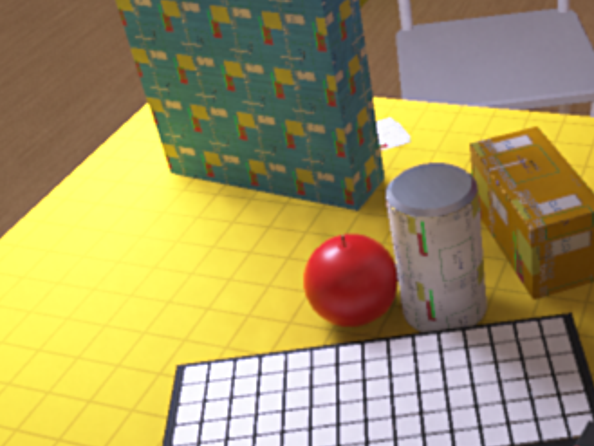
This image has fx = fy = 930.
**Question:** depth of the keyboard @ [374, 414]
[cm]
**Answer:** Roughly 63.7 centimeters

**Question:** What depth would a depth sensor at the camera report for the surface at [520, 44] (cm)?
**Answer:** Roughly 207.1 centimeters

**Question:** How far back from the lens is the surface at [540, 322] (cm)?
**Answer:** Roughly 68.0 centimeters

**Question:** Is the distance from the camera to the surface at [239, 100] smaller than the distance from the camera to the surface at [551, 69]? True or false?
**Answer:** True

**Question:** Let me know the depth of the surface at [333, 278]. [cm]
**Answer:** Roughly 69.6 centimeters

